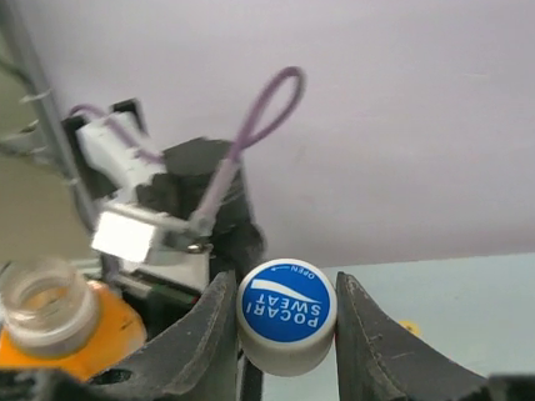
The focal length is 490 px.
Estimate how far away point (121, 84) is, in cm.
79.7
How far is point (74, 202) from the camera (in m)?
0.907
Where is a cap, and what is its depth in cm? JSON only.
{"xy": [286, 297], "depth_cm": 12.7}
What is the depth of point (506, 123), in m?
0.818
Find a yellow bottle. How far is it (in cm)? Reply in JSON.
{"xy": [68, 324], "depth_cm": 18.2}
